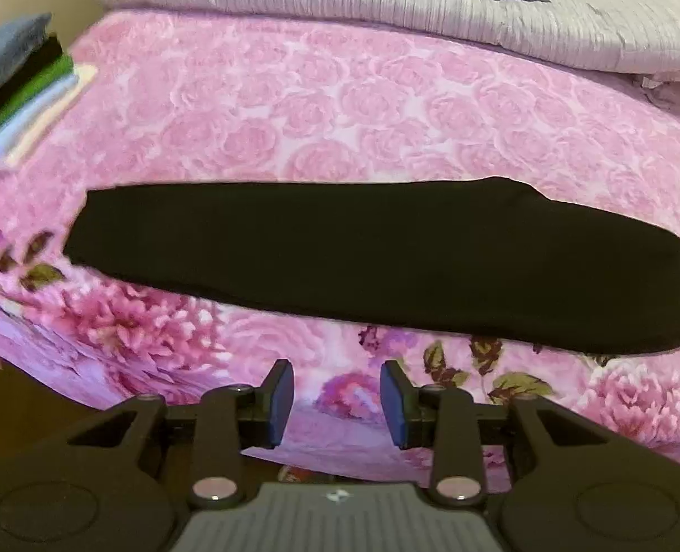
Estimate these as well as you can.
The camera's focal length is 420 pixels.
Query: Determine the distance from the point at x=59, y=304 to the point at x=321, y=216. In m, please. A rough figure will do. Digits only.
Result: 0.36
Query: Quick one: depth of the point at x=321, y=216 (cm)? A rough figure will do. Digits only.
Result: 51
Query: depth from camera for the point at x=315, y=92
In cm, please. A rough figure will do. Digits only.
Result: 68
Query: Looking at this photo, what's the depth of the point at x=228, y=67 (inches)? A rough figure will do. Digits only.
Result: 29
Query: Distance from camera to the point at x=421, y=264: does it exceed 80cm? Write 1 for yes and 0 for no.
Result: 0
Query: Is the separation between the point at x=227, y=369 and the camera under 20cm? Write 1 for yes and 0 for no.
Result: 0
